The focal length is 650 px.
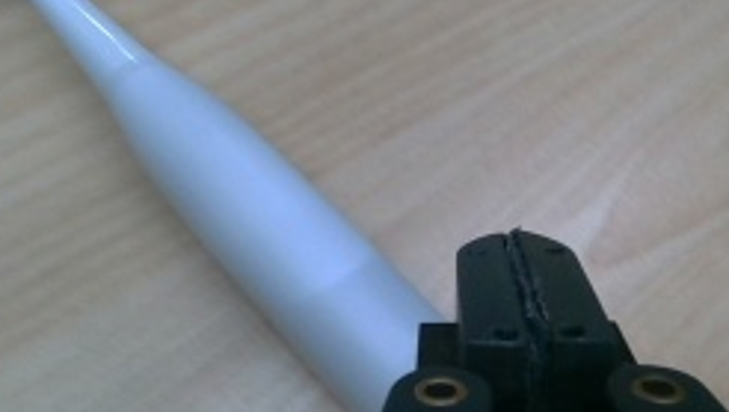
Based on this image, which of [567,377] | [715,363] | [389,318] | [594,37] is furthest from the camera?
[594,37]

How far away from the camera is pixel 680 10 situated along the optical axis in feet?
0.602

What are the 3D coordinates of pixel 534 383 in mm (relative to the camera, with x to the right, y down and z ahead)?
(21, 22, 75)

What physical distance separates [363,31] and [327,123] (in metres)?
0.032

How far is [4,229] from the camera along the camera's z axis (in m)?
0.151

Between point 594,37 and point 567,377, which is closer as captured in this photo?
point 567,377

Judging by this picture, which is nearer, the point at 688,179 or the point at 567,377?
the point at 567,377

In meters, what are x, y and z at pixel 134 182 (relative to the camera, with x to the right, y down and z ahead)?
(-0.052, -0.005, 0.157)

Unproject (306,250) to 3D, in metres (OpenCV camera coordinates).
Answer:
(-0.011, 0.009, 0.128)

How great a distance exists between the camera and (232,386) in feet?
0.435

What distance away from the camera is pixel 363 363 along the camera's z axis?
105 millimetres

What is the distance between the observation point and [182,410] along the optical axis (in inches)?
5.14

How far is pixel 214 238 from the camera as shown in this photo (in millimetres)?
135

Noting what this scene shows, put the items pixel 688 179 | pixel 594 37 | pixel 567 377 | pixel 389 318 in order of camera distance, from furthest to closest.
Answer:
pixel 594 37
pixel 688 179
pixel 389 318
pixel 567 377

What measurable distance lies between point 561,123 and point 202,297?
0.098 m

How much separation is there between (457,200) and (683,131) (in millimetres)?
65

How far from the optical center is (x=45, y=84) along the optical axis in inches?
6.73

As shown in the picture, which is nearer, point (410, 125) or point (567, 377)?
point (567, 377)

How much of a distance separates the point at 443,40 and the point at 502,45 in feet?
0.054

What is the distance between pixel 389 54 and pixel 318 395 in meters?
0.092

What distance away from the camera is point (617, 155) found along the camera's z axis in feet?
0.523

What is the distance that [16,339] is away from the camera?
0.139m

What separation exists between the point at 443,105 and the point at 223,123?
0.182 ft
